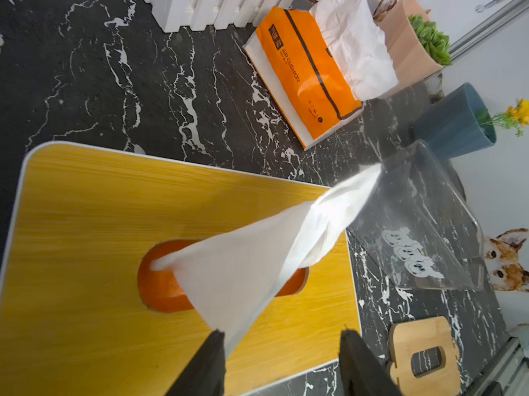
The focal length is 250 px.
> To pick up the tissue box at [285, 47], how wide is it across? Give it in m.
0.090 meters
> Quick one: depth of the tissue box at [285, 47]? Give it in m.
0.307 meters
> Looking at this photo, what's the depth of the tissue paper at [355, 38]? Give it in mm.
305 millimeters
